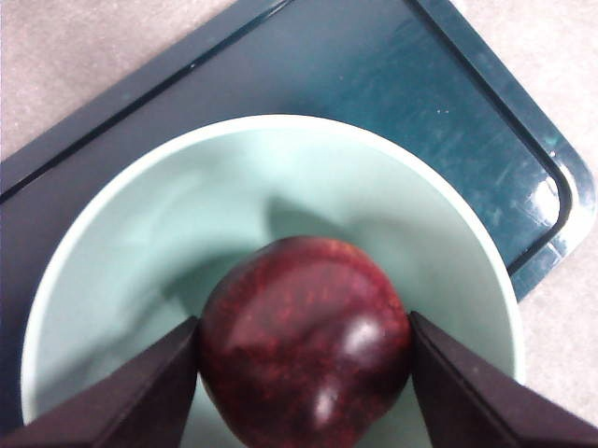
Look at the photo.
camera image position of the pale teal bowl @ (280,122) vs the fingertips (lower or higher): higher
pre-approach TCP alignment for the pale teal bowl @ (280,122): left 0 inches / up 2 inches
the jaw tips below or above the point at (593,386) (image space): above
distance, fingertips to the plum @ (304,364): 1 inch
